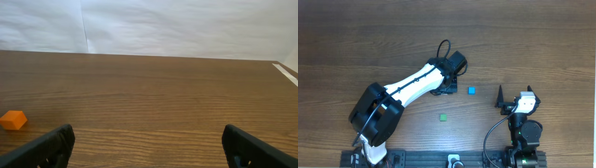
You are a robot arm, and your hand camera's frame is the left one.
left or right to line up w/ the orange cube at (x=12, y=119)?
That's left.
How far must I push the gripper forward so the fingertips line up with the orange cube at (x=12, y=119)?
I'd say 11.6cm.
